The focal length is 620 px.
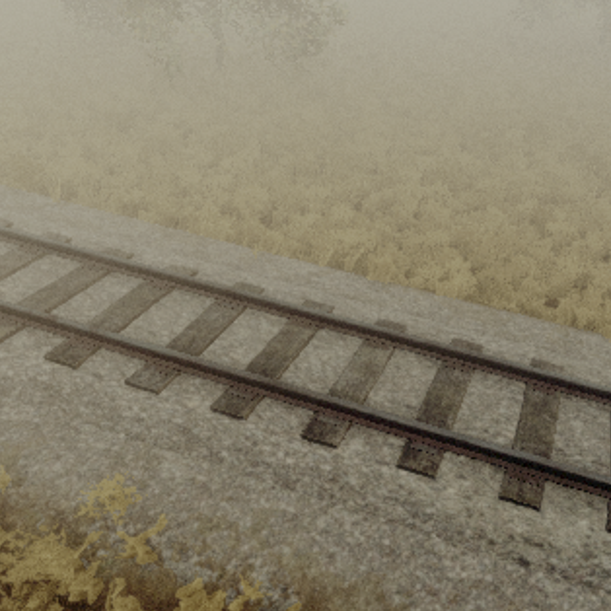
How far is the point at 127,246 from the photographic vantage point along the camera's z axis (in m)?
10.3

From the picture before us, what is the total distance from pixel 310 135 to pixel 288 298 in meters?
7.66

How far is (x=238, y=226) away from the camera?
38.1 ft

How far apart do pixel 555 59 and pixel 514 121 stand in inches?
392

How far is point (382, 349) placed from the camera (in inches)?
312

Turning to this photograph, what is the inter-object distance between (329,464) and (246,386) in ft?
4.80

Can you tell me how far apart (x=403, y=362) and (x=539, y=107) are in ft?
48.7

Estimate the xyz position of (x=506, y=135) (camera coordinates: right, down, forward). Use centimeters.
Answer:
(570, -474, 1705)

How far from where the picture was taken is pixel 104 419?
712cm

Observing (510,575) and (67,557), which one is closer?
(510,575)

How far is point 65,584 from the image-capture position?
5.71m

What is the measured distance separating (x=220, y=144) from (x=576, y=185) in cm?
815

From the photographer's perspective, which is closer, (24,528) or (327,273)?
(24,528)

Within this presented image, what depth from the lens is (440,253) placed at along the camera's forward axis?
36.5ft

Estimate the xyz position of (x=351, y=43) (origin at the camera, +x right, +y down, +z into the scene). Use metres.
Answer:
(2.00, -10.24, 25.26)

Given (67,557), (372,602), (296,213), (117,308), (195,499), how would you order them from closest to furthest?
1. (372,602)
2. (67,557)
3. (195,499)
4. (117,308)
5. (296,213)

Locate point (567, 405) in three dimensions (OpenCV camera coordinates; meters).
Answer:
(3.19, 1.22, 7.08)

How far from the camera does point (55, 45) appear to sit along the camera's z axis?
22432mm

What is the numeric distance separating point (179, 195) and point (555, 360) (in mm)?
7674

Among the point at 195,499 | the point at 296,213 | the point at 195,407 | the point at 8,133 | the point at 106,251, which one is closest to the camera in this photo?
the point at 195,499

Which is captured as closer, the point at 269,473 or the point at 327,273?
the point at 269,473

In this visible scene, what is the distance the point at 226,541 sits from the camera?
5.81 m
